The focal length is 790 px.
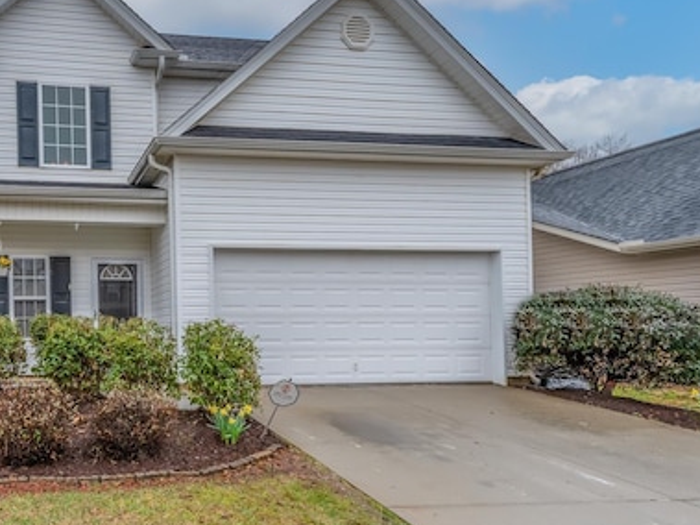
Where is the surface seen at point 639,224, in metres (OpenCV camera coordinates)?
(5.73, -0.75, 15.68)

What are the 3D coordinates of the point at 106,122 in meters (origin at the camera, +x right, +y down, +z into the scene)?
(-4.30, -2.46, 13.85)

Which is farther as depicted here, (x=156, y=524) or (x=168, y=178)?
(x=168, y=178)

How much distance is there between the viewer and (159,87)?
48.0 ft

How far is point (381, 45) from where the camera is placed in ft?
40.4

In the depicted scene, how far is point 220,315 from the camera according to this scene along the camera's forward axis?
37.2 ft

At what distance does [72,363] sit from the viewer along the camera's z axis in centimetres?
857

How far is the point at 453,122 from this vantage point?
12531 mm

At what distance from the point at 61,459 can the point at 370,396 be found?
16.0 ft

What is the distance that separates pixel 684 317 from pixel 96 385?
8186 millimetres

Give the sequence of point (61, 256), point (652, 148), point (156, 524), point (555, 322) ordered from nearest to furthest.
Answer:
1. point (156, 524)
2. point (555, 322)
3. point (61, 256)
4. point (652, 148)

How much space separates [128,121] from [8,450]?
867 centimetres

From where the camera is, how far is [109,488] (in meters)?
6.08

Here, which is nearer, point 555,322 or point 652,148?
point 555,322

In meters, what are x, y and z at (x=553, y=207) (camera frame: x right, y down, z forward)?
(5.16, -1.39, 20.13)

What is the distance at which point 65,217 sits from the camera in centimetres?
1185

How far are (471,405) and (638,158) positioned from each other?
39.4 feet

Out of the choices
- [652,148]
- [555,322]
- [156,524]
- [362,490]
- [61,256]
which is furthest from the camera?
[652,148]

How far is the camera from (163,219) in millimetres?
12104

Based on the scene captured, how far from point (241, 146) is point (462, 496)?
6311 millimetres

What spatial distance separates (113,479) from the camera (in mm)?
6275

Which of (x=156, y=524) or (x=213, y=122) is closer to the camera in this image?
(x=156, y=524)

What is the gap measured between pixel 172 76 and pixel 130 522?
11.0 meters
